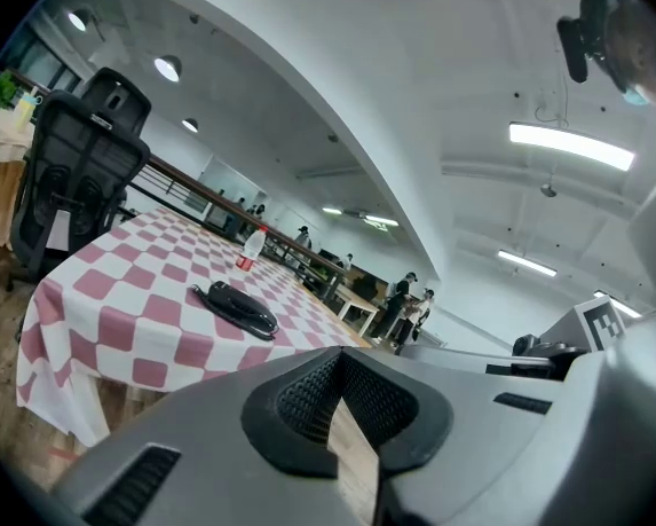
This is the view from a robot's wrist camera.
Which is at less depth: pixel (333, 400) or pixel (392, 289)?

pixel (333, 400)

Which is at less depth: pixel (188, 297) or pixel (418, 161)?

pixel (188, 297)

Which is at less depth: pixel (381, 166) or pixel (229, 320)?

pixel (229, 320)

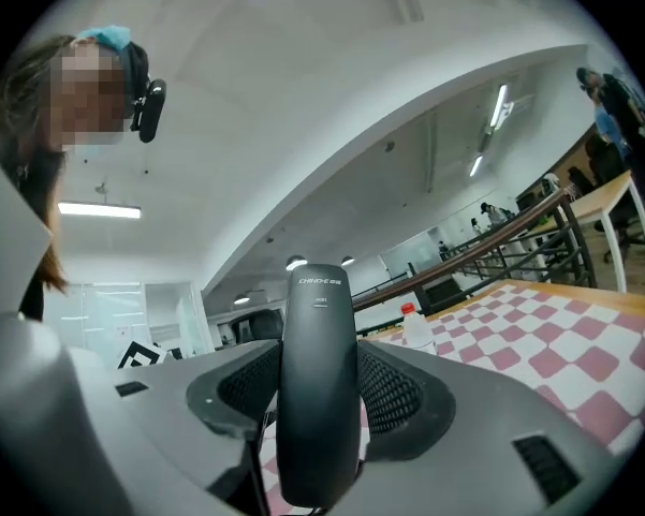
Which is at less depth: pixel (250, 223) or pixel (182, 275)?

pixel (250, 223)

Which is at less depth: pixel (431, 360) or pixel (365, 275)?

pixel (431, 360)

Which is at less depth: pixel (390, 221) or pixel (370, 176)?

pixel (370, 176)

